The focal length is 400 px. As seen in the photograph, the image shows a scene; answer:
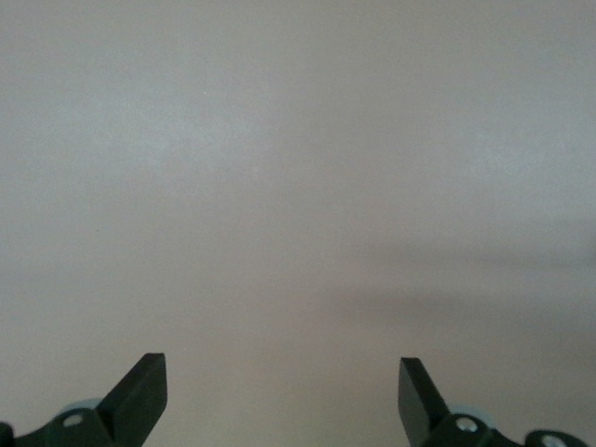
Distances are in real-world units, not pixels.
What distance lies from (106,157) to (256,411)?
0.478 meters

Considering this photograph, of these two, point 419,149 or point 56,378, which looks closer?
point 419,149

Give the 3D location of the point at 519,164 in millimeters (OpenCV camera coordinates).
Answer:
(352, -94, 616)

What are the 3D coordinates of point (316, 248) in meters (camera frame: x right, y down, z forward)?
(0.030, 0.039, 0.632)

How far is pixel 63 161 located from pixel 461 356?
71.2cm

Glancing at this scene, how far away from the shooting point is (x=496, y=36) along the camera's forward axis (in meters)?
0.598

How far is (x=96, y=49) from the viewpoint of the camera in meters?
0.602

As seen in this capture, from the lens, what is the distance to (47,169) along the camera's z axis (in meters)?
0.621

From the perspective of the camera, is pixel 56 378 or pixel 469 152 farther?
pixel 56 378

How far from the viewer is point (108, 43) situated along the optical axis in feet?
1.973

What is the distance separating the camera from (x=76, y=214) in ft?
2.062

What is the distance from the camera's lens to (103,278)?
63.9 centimetres

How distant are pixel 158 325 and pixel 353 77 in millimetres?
500

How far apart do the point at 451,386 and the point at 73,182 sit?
698mm

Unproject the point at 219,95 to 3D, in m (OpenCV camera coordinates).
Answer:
(-0.120, -0.195, 0.609)

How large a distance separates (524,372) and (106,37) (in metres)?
0.858

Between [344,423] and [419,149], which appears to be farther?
[344,423]

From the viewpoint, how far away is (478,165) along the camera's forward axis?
0.617 m

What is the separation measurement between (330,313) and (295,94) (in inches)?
13.77

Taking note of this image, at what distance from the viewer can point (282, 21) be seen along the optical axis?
59.7 cm

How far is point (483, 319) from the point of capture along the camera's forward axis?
2.111 feet
